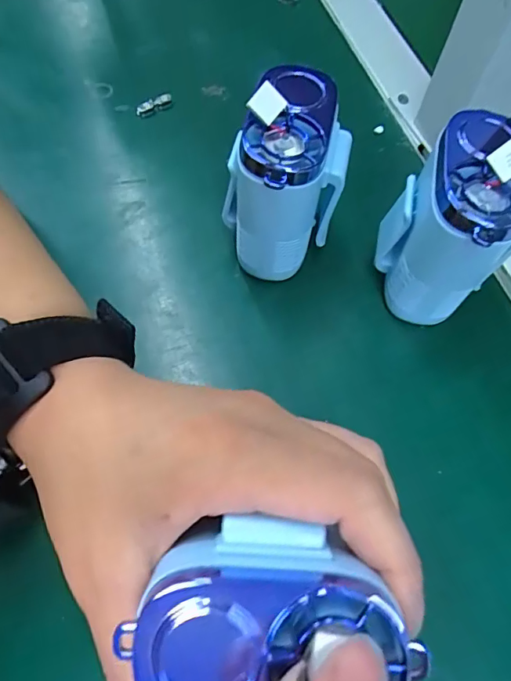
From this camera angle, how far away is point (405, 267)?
8.73 inches

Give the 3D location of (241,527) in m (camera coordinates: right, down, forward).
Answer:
(-0.004, 0.051, 0.127)

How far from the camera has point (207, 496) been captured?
0.127 m

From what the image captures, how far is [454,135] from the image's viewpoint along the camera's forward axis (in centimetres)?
20.2

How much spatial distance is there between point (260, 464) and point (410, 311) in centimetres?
14.2

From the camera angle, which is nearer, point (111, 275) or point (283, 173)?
point (283, 173)

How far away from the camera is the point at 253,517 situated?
5.05 inches

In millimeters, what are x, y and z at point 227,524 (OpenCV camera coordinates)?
(-8, 50, 128)

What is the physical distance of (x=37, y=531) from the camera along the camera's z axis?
0.192m

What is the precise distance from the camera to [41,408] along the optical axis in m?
0.158

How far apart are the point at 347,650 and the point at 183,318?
6.83 inches

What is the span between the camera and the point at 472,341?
246mm

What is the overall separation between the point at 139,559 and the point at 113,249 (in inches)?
7.13

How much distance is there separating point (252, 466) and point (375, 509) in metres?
0.034

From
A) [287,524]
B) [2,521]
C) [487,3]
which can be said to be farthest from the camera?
[487,3]

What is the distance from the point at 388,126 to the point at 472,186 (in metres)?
0.150

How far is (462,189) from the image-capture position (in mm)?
187

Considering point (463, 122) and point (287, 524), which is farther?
point (463, 122)

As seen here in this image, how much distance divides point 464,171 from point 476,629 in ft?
0.628

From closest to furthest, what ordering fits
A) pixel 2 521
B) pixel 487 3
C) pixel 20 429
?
pixel 20 429, pixel 2 521, pixel 487 3

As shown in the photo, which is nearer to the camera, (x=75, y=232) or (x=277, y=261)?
(x=277, y=261)

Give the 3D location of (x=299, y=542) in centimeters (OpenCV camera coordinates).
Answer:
(1.2, 5.4, 12.6)

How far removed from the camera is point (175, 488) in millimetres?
129
